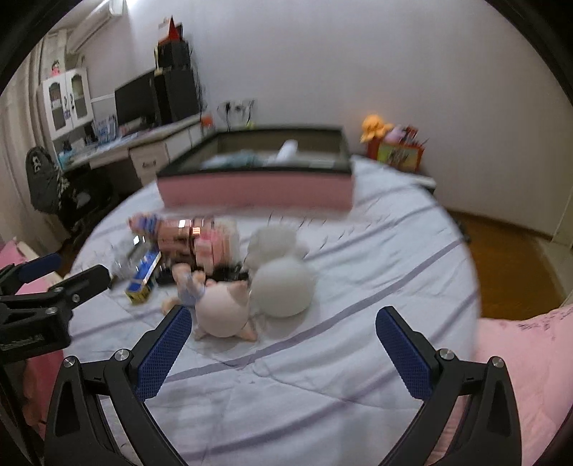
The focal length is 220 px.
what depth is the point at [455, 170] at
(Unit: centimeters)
117.2 cm
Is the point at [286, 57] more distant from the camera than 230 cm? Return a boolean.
false
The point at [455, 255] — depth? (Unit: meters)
0.185 m
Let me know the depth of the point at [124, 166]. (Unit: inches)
69.4 in
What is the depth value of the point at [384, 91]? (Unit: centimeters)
99.6 cm
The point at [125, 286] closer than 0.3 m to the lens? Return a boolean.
true
